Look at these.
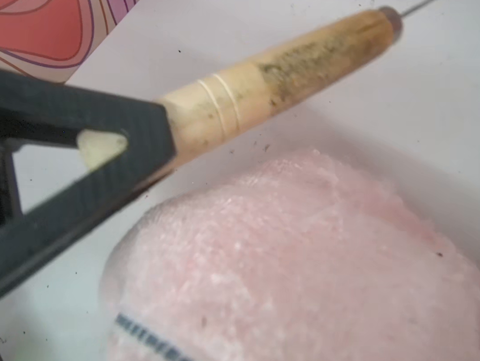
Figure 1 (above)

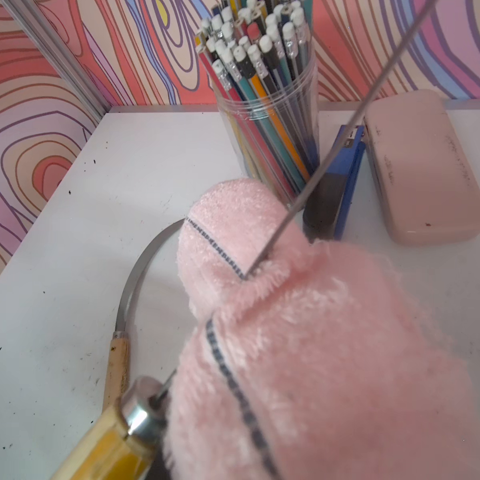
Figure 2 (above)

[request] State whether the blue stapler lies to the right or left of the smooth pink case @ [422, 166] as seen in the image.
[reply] Left.
